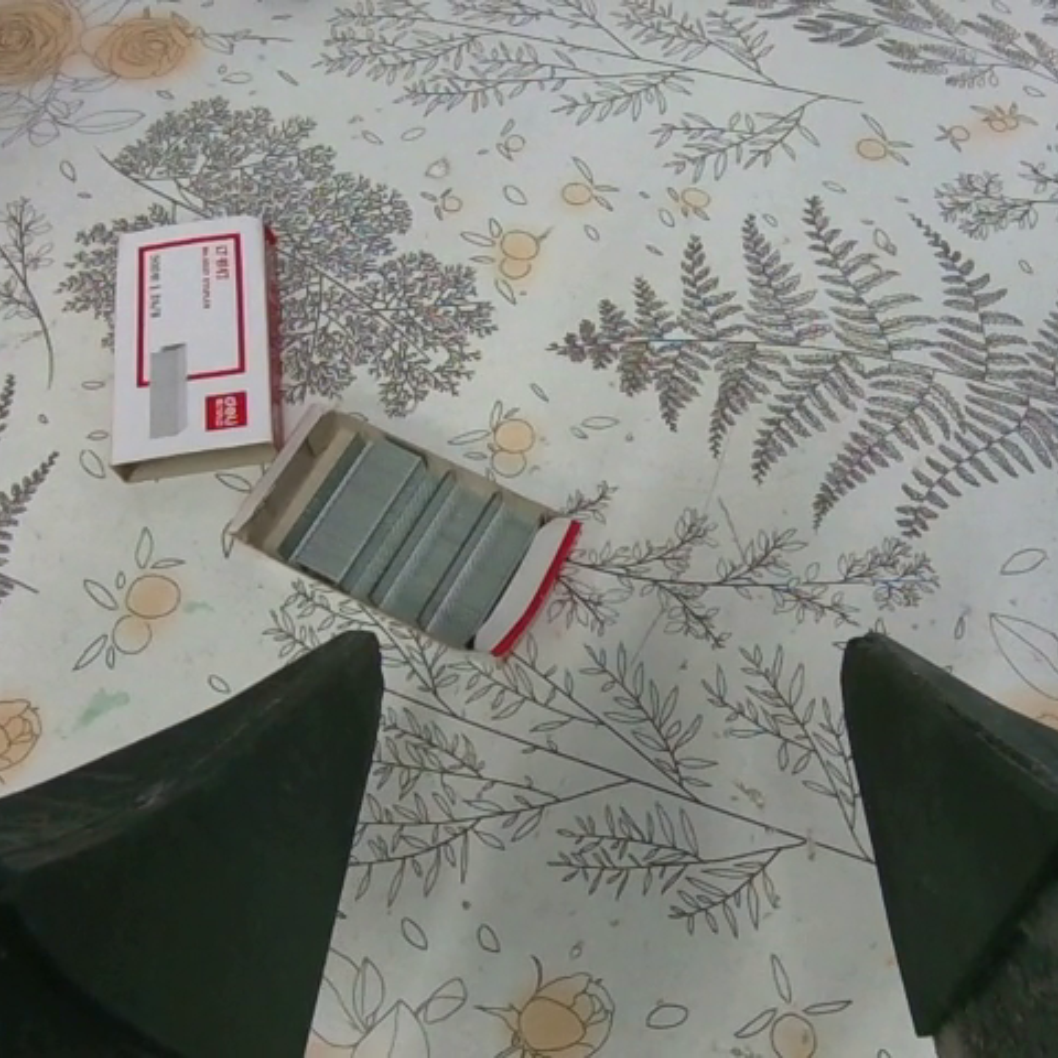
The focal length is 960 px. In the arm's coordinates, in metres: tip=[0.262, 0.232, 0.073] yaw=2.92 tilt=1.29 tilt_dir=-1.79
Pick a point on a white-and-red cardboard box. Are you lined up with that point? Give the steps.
White-and-red cardboard box: at (322, 428)
Going straight down, the gripper lands at: (615, 745)
Error right in the picture ≈ -0.071 m
Error up in the picture ≈ 0.073 m
Picture right, in the arm's axes = (cos(yaw), sin(yaw)) = (cos(2.92), sin(2.92)) = (-0.976, 0.220)
Picture up, in the arm's axes = (-sin(yaw), cos(yaw)) = (-0.220, -0.976)
Move = error right × picture right + error up × picture up = -0.071 × (-0.976, 0.220) + 0.073 × (-0.220, -0.976) = (0.053, -0.087) m
Target = tip + move = (0.262, 0.232) + (0.053, -0.087) = (0.315, 0.145) m
Length of the move = √(0.053² + (-0.087)²) = 0.102 m
Lined up (within 0.02 m)? 0.102 ≥ 0.02, so no
